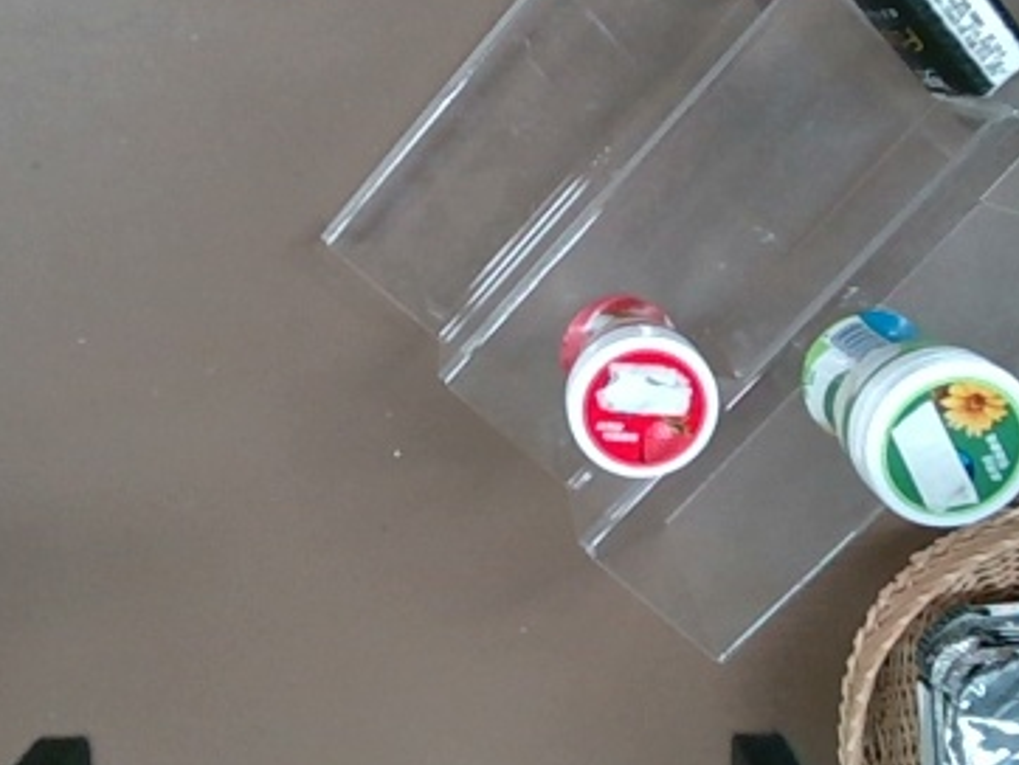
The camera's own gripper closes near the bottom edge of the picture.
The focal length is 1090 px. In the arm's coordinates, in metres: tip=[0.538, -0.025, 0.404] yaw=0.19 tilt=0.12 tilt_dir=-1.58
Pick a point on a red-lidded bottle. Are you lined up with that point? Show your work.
Red-lidded bottle: at (640, 389)
Spot straight below the gripper: (488, 278)
Offset right in the image ≈ 0.059 m
Offset up in the image ≈ -0.013 m
Image right, in the arm's axes = (cos(yaw), sin(yaw)) = (cos(0.19), sin(0.19)) = (0.982, 0.189)
Image up, in the arm's axes = (-sin(yaw), cos(yaw)) = (-0.189, 0.982)
Move = offset right × image right + offset up × image up = 0.059 × (0.982, 0.189) + (-0.013) × (-0.189, 0.982) = (0.060, -0.002) m
Goal = tip + move = (0.538, -0.025) + (0.060, -0.002) = (0.598, -0.027) m
Distance to move = √(0.060² + (-0.002)²) = 0.060 m
Lined up (within 0.02 m)? 0.060 ≥ 0.02, so no
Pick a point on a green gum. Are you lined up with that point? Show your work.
Green gum: at (930, 426)
Spot straight below the gripper: (488, 278)
Offset right in the image ≈ 0.138 m
Offset up in the image ≈ -0.008 m
Image right, in the arm's axes = (cos(yaw), sin(yaw)) = (cos(0.19), sin(0.19)) = (0.982, 0.189)
Image up, in the arm's axes = (-sin(yaw), cos(yaw)) = (-0.189, 0.982)
Move = offset right × image right + offset up × image up = 0.138 × (0.982, 0.189) + (-0.008) × (-0.189, 0.982) = (0.137, 0.018) m
Goal = tip + move = (0.538, -0.025) + (0.137, 0.018) = (0.675, -0.007) m
Distance to move = √(0.137² + 0.018²) = 0.138 m
Lined up (within 0.02 m)? 0.138 ≥ 0.02, so no
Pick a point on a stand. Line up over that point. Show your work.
Stand: at (783, 116)
Spot straight below the gripper: (488, 278)
Offset right in the image ≈ 0.126 m
Offset up in the image ≈ 0.080 m
Image right, in the arm's axes = (cos(yaw), sin(yaw)) = (cos(0.19), sin(0.19)) = (0.982, 0.189)
Image up, in the arm's axes = (-sin(yaw), cos(yaw)) = (-0.189, 0.982)
Move = offset right × image right + offset up × image up = 0.126 × (0.982, 0.189) + 0.080 × (-0.189, 0.982) = (0.109, 0.102) m
Goal = tip + move = (0.538, -0.025) + (0.109, 0.102) = (0.647, 0.077) m
Distance to move = √(0.109² + 0.102²) = 0.149 m
Already lined up (within 0.02 m)? 0.149 ≥ 0.02, so no
